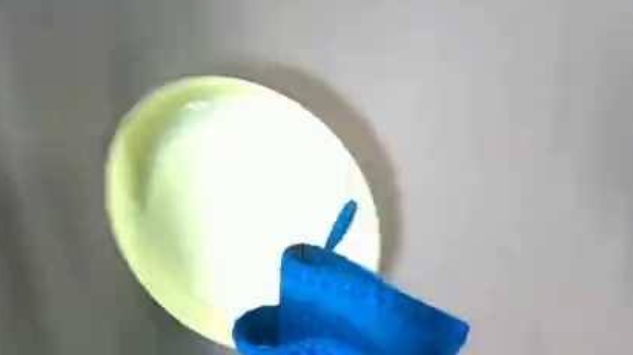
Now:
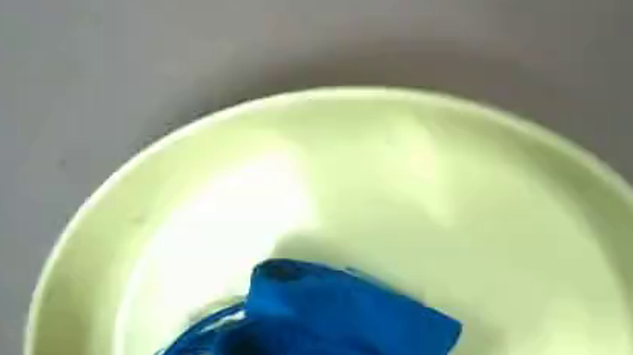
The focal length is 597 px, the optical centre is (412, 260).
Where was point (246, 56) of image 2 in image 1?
[230, 50]
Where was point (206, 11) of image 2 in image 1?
[220, 29]
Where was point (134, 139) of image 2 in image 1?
[179, 66]
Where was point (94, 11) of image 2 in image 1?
[179, 14]
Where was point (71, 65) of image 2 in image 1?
[164, 30]
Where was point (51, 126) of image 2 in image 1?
[148, 50]
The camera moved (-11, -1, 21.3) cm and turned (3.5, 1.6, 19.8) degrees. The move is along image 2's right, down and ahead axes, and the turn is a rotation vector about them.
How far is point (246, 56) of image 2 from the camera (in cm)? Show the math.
Same point in image 1: (230, 50)
Lens distortion: small
Corrected for the turn = (230, 50) rotated by (-3.5, -1.6, -19.8) degrees = (161, 163)
Parallax in y = 163 − 56 = 107 px
Pixels from centre = 163 − 260 = -97 px
Depth = (focal length × move down − pixels from centre × move ahead) ÷ parallax = (597 × (-1) − (-97) × 21.3) ÷ 107 = (-597 − (-2066.1)) ÷ 107 = 1469.1 ÷ 107 = 13.7 cm
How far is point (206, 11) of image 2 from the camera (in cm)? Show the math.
Same point in image 1: (220, 29)
Lens distortion: small
Corrected for the turn = (220, 29) rotated by (-3.5, -1.6, -19.8) degrees = (145, 147)
Parallax in y = 147 − 11 = 136 px
Pixels from centre = 147 − 260 = -113 px
Depth = (focal length × move down − pixels from centre × move ahead) ÷ parallax = (597 × (-1) − (-113) × 21.3) ÷ 136 = (-597 − (-2406.9)) ÷ 136 = 1809.9 ÷ 136 = 13.3 cm
